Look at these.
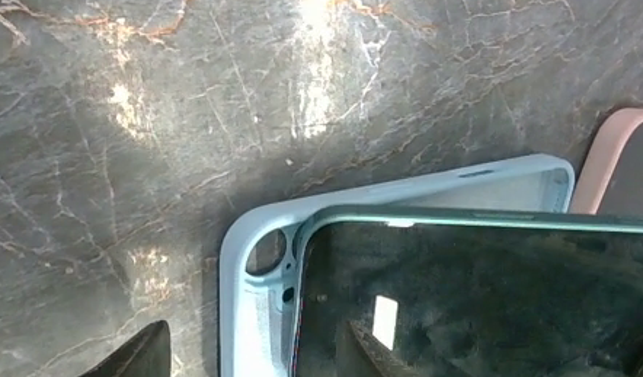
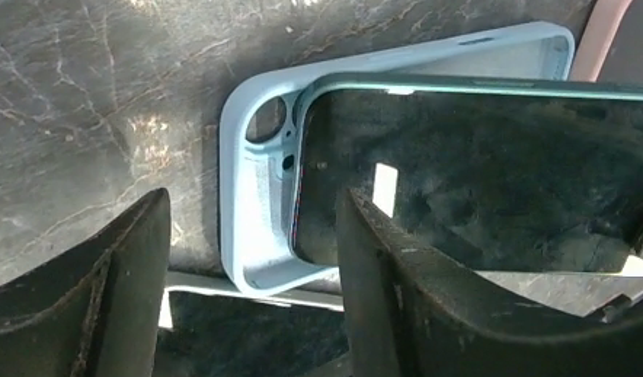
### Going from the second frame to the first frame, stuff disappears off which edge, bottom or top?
bottom

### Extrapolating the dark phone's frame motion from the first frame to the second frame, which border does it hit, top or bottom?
top

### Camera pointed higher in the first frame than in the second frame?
yes

